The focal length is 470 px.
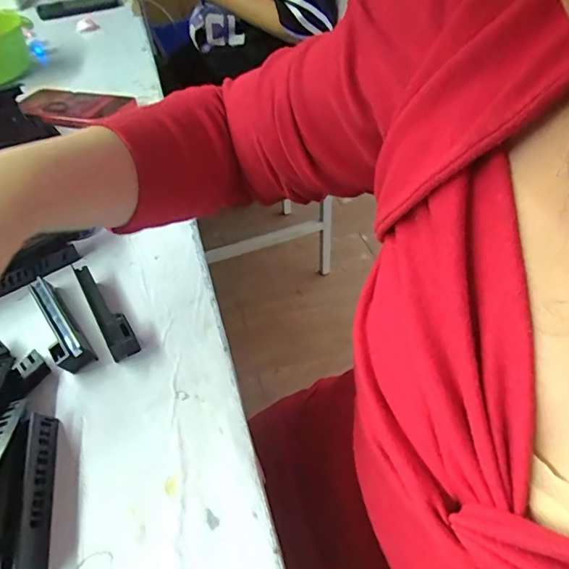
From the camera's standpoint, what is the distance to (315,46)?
0.997 feet

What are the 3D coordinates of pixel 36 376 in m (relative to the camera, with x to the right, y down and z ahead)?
(-0.176, 0.066, 0.333)

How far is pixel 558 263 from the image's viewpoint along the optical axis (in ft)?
0.585

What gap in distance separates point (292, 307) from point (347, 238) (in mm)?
334

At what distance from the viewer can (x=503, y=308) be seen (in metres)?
0.195

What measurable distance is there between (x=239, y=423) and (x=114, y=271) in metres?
0.195

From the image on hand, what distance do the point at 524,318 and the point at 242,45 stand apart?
97.1cm

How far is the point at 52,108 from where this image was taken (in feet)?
2.005

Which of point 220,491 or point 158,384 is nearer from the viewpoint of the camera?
point 220,491

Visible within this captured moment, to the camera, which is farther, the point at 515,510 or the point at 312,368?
the point at 312,368

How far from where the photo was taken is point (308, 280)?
1.413 meters

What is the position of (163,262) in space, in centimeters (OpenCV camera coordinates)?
(-10.8, -2.0, 41.9)

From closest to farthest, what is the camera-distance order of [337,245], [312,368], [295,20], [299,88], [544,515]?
[544,515]
[299,88]
[295,20]
[312,368]
[337,245]

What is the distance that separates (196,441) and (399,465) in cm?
13.2

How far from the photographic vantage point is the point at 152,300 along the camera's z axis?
1.272 ft

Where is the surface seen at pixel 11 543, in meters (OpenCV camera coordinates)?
(-0.142, 0.135, 0.245)

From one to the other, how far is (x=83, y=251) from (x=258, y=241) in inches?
32.86

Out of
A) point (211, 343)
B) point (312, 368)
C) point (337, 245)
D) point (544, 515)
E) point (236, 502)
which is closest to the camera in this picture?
point (544, 515)

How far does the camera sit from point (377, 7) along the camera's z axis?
0.835 ft

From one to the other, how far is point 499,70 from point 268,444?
396 millimetres

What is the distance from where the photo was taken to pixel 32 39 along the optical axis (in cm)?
72.7

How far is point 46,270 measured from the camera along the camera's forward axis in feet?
1.344
